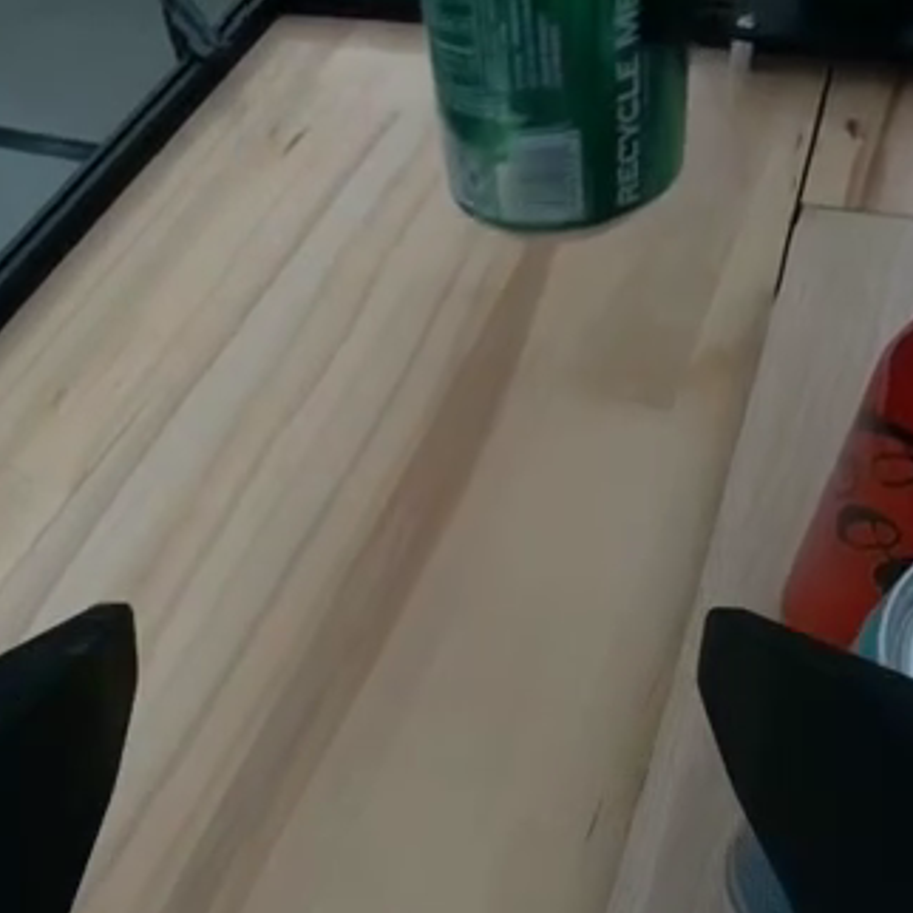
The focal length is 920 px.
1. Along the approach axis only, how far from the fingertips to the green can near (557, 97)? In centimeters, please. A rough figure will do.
16 cm
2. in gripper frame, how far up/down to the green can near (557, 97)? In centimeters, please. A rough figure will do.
up: 7 cm
